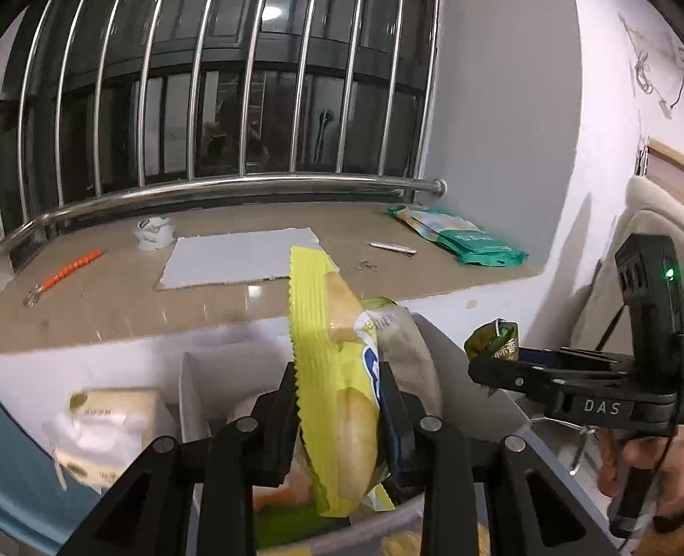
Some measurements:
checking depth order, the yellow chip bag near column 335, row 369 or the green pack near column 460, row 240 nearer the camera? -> the yellow chip bag
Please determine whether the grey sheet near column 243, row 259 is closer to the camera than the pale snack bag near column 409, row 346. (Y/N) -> N
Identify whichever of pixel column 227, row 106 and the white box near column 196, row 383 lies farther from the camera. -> pixel column 227, row 106
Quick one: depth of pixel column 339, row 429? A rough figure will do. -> approximately 8 cm
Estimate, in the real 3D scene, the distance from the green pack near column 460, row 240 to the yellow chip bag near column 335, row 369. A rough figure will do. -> approximately 55 cm
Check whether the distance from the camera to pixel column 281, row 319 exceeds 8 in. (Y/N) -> Y
